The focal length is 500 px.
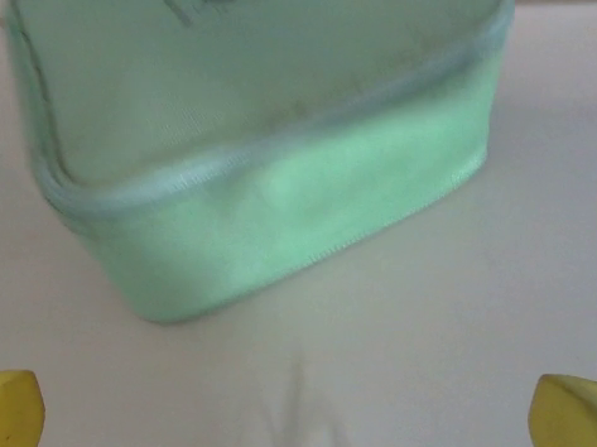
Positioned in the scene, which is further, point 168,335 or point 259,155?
point 168,335

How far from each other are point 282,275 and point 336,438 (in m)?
0.08

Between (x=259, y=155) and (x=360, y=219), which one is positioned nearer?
(x=259, y=155)

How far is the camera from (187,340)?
23.4cm

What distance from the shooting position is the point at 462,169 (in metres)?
0.26

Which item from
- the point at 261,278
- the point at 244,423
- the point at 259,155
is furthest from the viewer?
the point at 261,278

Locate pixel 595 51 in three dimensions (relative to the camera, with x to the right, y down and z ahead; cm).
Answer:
(19.8, -11.5, 33.5)

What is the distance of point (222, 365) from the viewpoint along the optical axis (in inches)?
8.79

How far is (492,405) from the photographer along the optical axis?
198 millimetres

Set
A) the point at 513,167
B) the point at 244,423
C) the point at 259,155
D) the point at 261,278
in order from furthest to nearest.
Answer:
1. the point at 513,167
2. the point at 261,278
3. the point at 244,423
4. the point at 259,155

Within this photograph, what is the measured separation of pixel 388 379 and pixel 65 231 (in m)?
0.20

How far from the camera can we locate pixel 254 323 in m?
0.23

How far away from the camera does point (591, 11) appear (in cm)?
36.6

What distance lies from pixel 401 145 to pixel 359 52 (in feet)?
0.14

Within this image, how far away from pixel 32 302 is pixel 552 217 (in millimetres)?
274

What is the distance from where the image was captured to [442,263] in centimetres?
24.3

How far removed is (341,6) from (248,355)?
0.550 feet

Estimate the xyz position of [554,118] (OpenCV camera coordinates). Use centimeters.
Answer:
(15.2, -6.3, 29.8)

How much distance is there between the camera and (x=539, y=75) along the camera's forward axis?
1.072 feet

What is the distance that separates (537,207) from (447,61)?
0.10 m

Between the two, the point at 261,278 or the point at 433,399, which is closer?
the point at 433,399

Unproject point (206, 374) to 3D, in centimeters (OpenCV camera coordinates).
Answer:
(-4.1, 6.8, 22.2)

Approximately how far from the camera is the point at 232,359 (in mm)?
225
